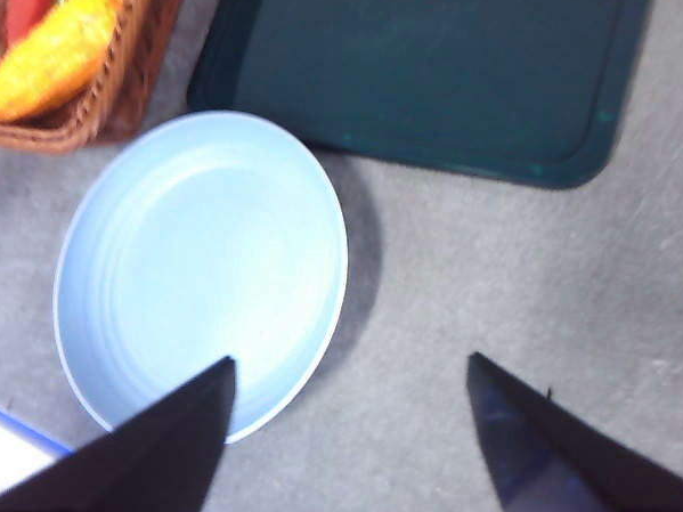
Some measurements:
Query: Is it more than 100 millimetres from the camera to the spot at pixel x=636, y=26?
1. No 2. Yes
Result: 2. Yes
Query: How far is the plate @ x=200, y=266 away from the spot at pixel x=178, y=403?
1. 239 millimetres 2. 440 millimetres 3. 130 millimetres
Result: 1. 239 millimetres
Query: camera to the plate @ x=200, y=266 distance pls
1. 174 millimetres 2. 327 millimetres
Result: 2. 327 millimetres
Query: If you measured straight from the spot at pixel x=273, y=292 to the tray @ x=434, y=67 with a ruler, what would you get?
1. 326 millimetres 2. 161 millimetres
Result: 2. 161 millimetres
